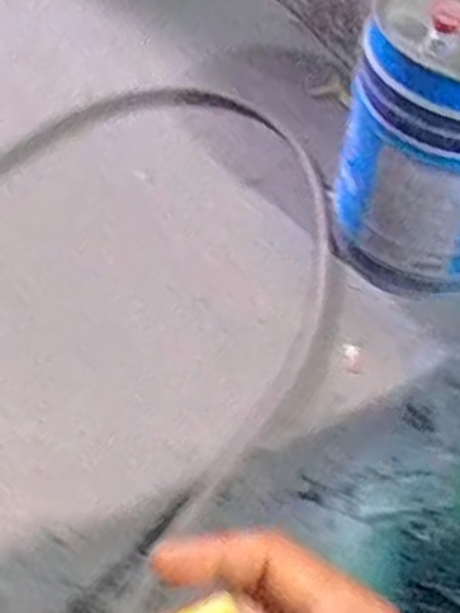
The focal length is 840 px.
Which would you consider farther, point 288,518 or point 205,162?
point 205,162

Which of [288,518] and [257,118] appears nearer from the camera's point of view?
[288,518]

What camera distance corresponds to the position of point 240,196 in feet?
4.214

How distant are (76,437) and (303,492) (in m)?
0.301

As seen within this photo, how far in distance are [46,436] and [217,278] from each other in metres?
0.318

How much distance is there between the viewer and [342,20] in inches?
61.58

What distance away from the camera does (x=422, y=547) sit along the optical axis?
44.57 inches

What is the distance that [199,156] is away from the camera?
1.324 meters

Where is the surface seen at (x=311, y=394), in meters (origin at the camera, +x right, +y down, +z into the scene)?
(0.104, 0.113, 1.070)

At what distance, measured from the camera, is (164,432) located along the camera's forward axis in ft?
3.361

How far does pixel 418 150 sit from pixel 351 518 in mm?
504

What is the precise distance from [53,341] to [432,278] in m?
0.516

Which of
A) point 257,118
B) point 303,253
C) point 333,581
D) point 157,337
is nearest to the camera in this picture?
point 333,581

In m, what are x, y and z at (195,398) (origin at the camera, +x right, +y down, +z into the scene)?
(-0.042, 0.115, 1.050)

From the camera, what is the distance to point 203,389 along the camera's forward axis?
1056 millimetres

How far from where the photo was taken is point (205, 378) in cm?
106.2

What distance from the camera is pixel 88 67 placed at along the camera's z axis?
1.496m

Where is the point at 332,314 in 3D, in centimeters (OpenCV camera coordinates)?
(13.9, 1.1, 112.9)

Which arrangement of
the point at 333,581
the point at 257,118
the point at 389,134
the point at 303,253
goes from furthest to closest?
the point at 257,118
the point at 303,253
the point at 389,134
the point at 333,581

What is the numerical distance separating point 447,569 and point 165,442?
431 mm

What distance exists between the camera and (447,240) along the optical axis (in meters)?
1.092

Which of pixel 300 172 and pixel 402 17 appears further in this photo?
pixel 300 172

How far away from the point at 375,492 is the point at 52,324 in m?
0.492
